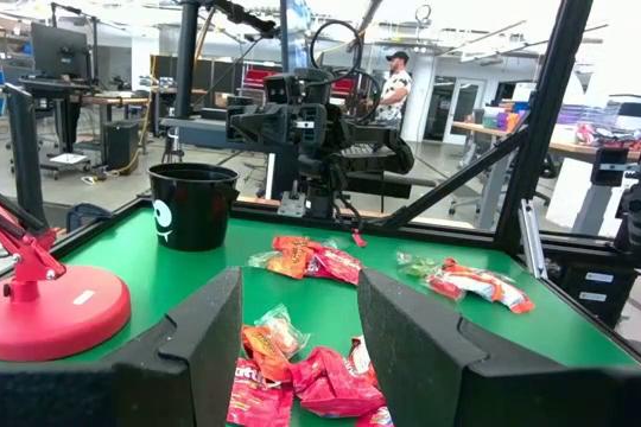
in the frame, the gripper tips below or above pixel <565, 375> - Above
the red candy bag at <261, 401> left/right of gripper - Left
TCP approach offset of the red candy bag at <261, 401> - 14 cm
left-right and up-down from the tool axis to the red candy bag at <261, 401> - Left: 1 cm; down: 19 cm
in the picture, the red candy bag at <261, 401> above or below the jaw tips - Below
